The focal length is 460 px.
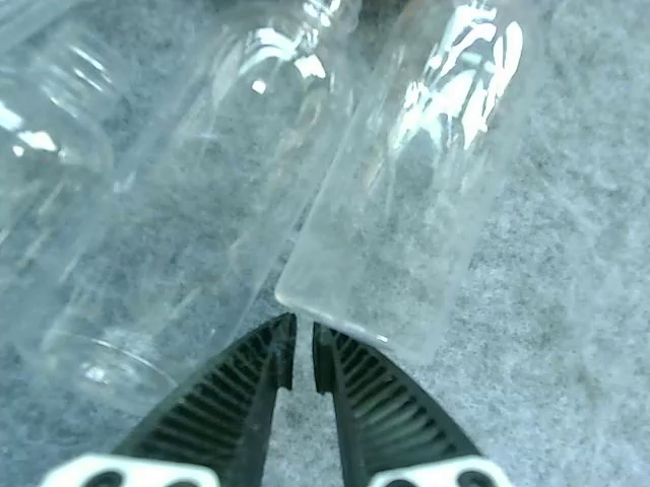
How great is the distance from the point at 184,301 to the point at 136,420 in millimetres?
33

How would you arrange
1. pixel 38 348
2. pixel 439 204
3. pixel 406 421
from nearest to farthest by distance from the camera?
pixel 406 421 < pixel 38 348 < pixel 439 204

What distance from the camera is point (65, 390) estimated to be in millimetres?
118

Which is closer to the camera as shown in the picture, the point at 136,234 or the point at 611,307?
the point at 136,234

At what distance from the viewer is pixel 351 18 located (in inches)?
5.47

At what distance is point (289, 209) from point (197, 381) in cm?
5.6

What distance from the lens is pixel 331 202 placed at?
5.27 inches

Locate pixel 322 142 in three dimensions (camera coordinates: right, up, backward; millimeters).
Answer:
(-4, 30, -135)

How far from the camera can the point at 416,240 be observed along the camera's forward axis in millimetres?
138

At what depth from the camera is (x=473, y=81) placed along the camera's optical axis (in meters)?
0.145

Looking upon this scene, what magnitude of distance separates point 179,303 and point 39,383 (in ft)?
0.129

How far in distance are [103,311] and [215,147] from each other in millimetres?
54

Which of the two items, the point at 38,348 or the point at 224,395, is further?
the point at 38,348

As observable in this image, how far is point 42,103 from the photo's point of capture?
12.2 centimetres

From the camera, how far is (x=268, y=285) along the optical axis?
129 millimetres

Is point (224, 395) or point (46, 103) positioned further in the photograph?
point (46, 103)

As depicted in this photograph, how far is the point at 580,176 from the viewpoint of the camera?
15.0 cm

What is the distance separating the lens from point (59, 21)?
0.125 meters

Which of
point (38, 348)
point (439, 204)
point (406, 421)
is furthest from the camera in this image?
point (439, 204)

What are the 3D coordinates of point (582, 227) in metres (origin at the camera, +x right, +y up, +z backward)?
(0.079, 0.005, -0.149)

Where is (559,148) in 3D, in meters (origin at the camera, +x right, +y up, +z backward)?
(0.072, 0.031, -0.149)

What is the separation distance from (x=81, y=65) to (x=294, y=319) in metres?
0.090

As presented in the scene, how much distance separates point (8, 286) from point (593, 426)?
174 millimetres
